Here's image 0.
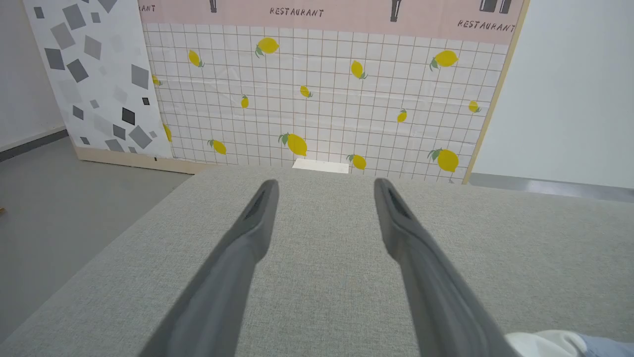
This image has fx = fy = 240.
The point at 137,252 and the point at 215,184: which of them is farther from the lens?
The point at 215,184
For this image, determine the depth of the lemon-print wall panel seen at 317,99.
Around 0.903 m
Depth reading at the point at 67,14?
Around 0.865 m
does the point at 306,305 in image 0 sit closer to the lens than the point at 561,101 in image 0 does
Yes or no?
Yes
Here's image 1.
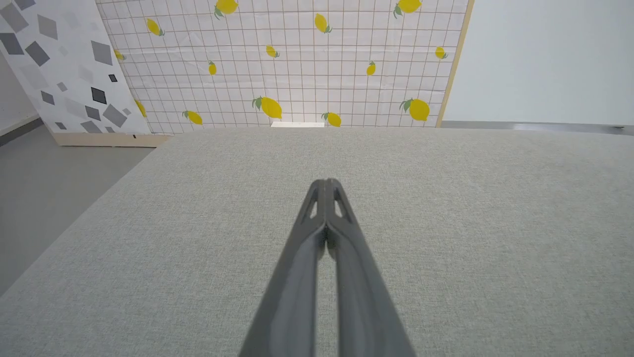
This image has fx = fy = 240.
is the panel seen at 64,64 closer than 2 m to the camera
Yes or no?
Yes
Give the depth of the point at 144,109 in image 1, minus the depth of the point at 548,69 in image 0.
0.186 m
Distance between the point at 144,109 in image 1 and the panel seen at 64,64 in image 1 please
Around 0.344 m
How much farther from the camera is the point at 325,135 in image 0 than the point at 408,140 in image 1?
0.526 m
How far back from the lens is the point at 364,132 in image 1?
Around 0.473 m
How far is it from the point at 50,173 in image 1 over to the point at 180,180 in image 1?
Around 1.213 m
